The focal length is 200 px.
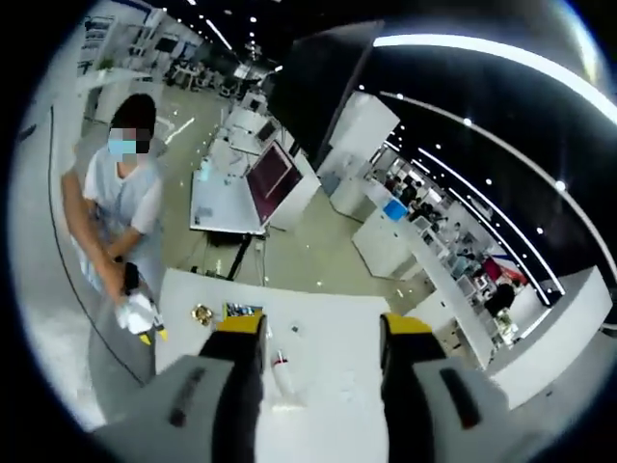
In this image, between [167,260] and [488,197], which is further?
[488,197]

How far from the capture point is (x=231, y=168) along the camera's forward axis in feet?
5.74

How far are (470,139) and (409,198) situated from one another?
2.41 meters

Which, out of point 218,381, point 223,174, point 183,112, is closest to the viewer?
point 218,381

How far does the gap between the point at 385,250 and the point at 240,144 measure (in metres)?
2.50

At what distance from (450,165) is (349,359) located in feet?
17.58

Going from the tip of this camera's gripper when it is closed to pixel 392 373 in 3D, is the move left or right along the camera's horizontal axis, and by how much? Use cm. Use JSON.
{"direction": "right", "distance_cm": 1.9}

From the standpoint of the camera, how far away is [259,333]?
0.09 m

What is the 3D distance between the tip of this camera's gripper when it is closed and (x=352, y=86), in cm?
38.9

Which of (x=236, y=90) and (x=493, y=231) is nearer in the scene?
(x=493, y=231)

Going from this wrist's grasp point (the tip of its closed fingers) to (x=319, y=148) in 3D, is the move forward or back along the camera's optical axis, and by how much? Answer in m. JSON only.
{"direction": "forward", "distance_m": 0.278}

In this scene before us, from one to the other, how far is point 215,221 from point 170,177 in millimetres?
2027

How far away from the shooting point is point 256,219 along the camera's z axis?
691 mm

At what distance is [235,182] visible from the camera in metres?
0.79

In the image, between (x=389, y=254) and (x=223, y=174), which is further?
(x=389, y=254)

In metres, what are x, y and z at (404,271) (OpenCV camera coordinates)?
(1.504, 0.806, 3.371)

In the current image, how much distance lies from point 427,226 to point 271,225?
3754 millimetres

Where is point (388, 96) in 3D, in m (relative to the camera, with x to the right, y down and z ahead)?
(1.606, -3.106, 3.931)

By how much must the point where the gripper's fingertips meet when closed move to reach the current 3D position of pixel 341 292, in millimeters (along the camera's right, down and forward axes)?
(242, 744, 2231)

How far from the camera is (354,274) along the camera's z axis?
282.9 cm

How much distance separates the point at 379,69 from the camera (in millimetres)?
3043

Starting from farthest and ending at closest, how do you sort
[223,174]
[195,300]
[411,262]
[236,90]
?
[236,90] > [411,262] > [223,174] > [195,300]

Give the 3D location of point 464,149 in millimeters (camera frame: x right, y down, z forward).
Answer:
(3096, -1681, 3333)

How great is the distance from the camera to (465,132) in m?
2.87

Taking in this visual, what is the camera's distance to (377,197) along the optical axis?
354.1 cm

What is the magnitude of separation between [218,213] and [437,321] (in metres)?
2.51

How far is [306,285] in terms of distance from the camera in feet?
6.91
